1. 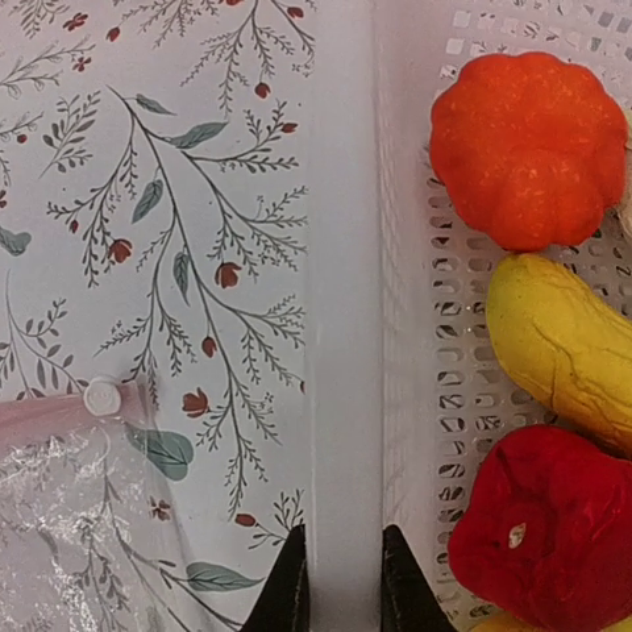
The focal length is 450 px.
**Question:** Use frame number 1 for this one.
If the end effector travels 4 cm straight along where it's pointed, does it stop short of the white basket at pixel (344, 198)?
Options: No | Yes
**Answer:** No

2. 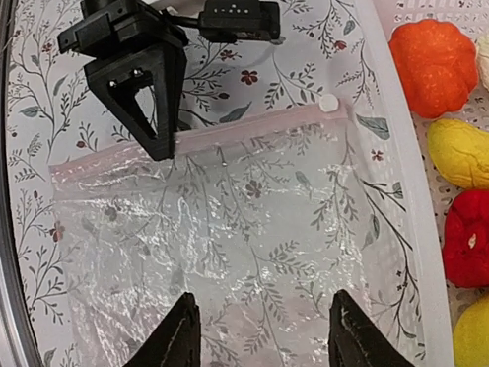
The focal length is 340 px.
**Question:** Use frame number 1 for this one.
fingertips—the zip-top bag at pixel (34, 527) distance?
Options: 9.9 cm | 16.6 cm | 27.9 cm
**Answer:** 16.6 cm

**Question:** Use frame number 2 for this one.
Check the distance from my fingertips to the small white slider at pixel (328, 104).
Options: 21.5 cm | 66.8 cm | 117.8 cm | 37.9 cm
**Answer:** 21.5 cm

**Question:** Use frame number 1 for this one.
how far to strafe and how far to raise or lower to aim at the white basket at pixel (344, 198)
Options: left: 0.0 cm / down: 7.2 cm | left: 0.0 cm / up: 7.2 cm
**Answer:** left: 0.0 cm / up: 7.2 cm

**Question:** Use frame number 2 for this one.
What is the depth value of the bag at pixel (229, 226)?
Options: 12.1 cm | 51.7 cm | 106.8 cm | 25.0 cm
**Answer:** 25.0 cm

